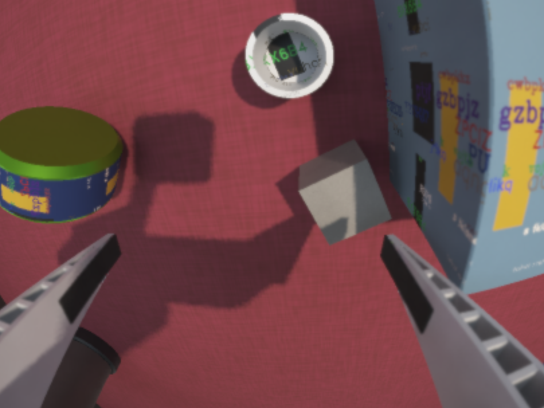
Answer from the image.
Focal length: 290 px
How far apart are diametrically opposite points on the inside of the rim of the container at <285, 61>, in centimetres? 3
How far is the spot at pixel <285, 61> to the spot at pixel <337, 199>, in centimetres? 8
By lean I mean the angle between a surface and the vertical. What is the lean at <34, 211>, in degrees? 60
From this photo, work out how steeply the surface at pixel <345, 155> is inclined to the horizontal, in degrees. 90
